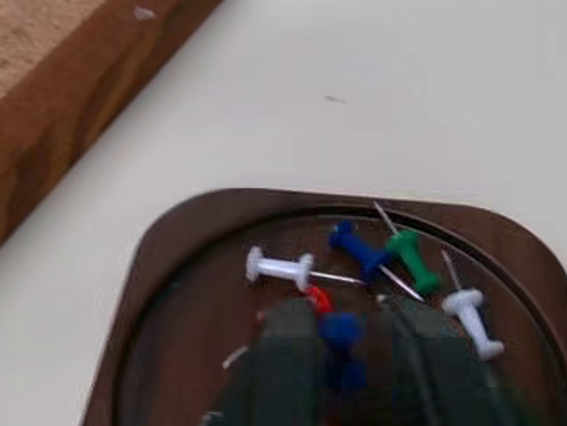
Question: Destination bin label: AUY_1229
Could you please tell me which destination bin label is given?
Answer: AUY_1229

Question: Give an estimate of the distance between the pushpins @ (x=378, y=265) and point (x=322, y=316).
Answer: 2.0 cm

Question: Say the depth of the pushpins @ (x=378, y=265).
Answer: 13.4 cm

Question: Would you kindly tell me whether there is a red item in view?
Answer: Yes, there is a red item in view.

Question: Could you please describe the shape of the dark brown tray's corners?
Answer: The tray's corners are rounded.

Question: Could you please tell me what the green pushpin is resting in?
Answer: In the dark brown tray

